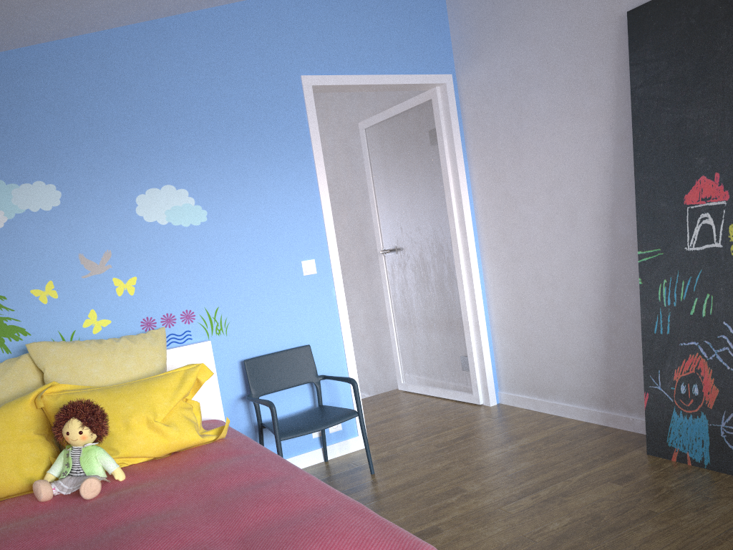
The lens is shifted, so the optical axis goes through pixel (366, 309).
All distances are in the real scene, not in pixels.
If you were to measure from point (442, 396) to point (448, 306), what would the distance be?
68cm

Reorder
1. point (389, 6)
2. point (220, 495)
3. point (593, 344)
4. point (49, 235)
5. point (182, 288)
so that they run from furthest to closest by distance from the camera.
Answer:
point (389, 6)
point (593, 344)
point (182, 288)
point (49, 235)
point (220, 495)

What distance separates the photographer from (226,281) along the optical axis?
329 centimetres

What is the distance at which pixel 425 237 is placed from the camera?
14.3ft

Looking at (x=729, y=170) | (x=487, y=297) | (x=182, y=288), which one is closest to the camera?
(x=729, y=170)

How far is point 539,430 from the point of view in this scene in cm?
353

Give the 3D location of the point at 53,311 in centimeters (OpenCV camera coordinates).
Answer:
(-144, 1, 291)

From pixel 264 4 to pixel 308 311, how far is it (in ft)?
5.43

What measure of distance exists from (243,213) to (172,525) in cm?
193

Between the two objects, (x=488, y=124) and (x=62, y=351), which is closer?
(x=62, y=351)

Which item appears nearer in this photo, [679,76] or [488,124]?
[679,76]

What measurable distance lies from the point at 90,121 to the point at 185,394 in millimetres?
1412

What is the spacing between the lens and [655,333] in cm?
286

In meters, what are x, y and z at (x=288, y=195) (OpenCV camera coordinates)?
(-0.42, -0.62, 3.45)

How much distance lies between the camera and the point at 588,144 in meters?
3.20

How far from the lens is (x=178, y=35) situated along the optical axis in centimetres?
316

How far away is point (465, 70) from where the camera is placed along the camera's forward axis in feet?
12.8

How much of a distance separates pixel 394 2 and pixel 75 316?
2.53 metres

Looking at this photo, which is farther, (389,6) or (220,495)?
(389,6)

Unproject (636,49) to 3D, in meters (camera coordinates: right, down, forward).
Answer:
(1.20, -1.16, 2.82)

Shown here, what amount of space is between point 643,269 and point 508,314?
1.16 meters

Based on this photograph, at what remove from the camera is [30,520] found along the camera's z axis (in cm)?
199

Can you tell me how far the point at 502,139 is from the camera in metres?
3.72
